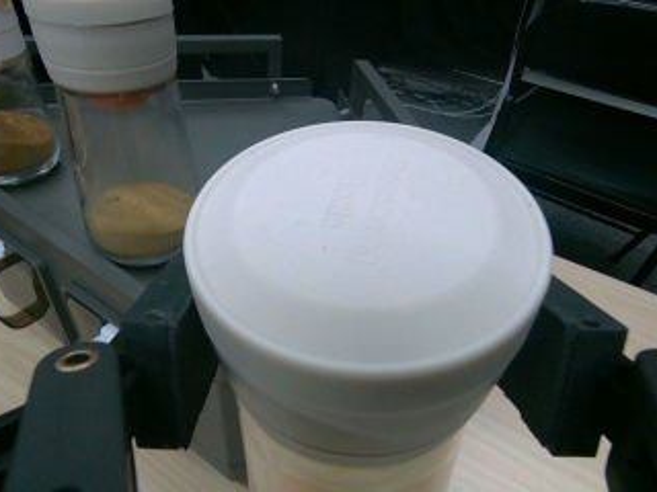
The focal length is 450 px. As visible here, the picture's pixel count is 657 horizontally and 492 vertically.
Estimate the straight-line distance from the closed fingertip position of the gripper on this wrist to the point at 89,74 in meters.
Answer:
0.145

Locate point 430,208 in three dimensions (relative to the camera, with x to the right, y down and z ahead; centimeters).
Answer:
(1.6, -0.6, 7.3)

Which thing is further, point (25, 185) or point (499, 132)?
point (499, 132)

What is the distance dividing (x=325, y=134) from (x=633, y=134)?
1.343 m

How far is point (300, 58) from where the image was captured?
1.750 meters

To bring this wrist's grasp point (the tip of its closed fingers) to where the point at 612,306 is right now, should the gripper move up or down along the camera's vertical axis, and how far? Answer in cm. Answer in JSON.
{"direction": "down", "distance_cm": 4.6}

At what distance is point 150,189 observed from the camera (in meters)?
0.210

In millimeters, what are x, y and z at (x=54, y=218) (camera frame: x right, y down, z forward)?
(-161, -16, 253)

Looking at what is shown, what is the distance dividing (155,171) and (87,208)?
0.135 feet

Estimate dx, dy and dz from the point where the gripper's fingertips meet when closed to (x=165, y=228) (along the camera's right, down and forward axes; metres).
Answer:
(-0.085, -0.015, 0.106)

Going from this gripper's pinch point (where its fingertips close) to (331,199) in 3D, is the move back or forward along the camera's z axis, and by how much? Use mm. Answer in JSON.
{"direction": "back", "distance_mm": 39}

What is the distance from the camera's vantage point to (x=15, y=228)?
0.775ft

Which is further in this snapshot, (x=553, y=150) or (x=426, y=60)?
(x=426, y=60)

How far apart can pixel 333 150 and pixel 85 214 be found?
183 millimetres

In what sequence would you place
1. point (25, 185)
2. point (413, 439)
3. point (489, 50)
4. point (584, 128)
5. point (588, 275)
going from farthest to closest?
point (489, 50), point (584, 128), point (588, 275), point (25, 185), point (413, 439)

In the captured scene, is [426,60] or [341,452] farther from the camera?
[426,60]

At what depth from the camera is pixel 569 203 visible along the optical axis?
1.006m

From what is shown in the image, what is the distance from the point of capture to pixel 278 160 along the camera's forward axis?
0.080 metres

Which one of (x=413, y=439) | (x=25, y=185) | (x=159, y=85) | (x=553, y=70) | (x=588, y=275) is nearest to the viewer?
(x=413, y=439)

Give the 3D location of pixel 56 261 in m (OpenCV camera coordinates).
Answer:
(-0.139, 0.008, 0.220)

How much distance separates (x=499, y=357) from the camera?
0.061m

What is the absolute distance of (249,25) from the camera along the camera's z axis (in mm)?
1717

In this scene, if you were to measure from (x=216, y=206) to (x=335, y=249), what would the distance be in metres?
0.022

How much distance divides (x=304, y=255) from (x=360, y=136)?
0.031 metres

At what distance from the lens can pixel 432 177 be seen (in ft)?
0.254

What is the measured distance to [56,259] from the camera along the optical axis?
8.54 inches

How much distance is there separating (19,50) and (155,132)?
0.123 metres
